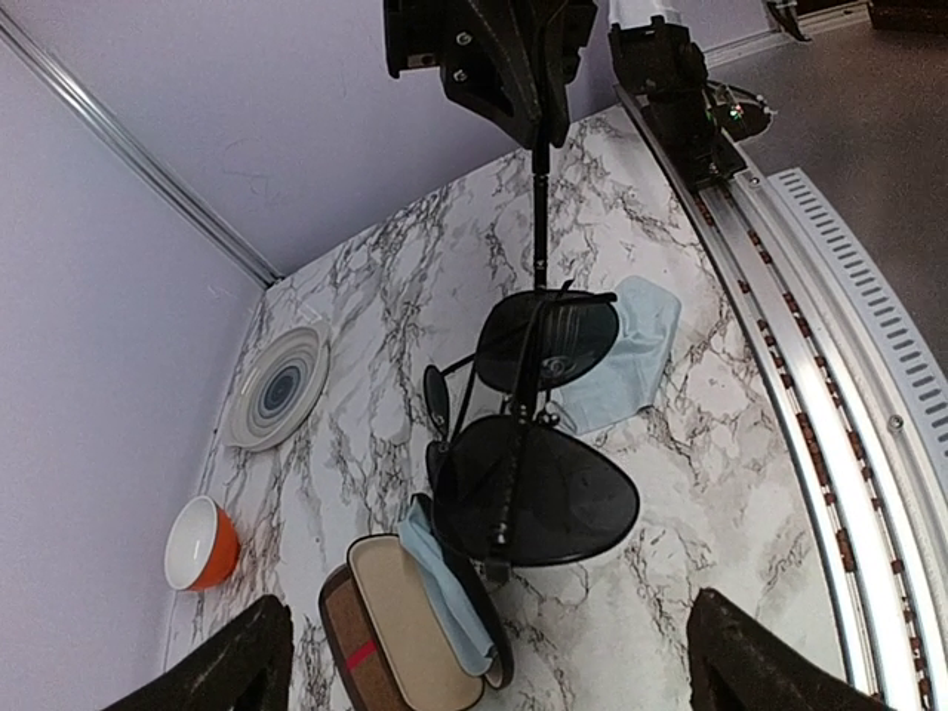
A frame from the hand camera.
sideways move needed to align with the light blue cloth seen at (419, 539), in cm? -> 4.5 cm to the left
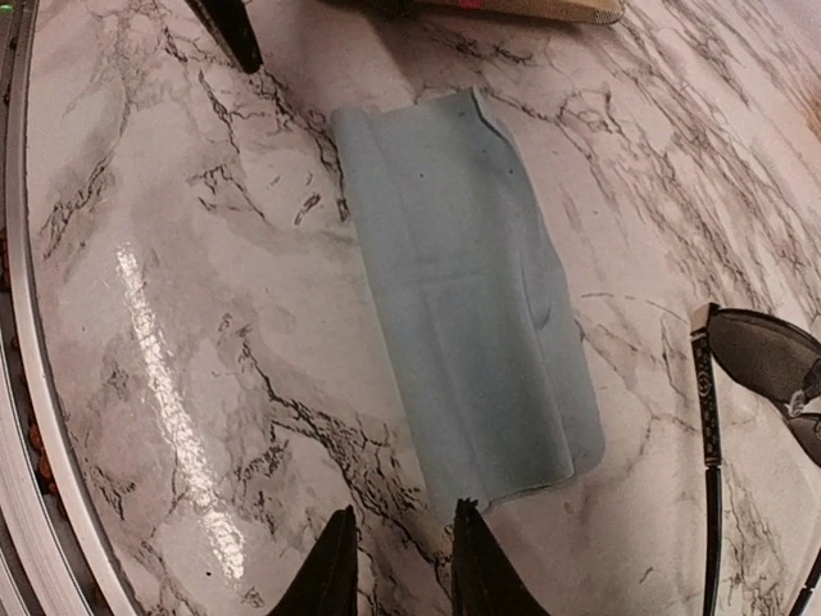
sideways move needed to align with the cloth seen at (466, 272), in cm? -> 2.0 cm to the right
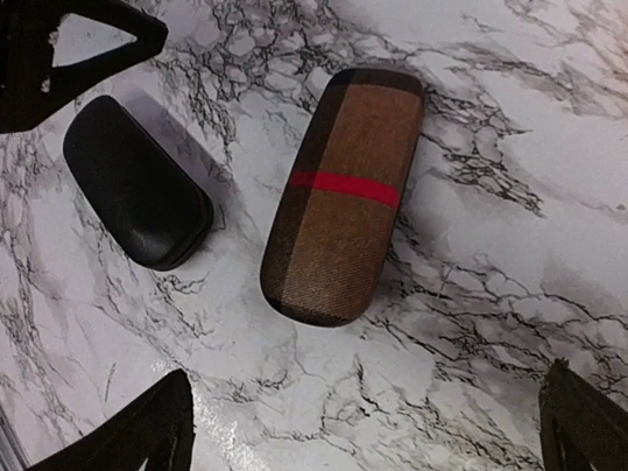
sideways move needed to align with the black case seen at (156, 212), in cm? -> 12.2 cm to the left
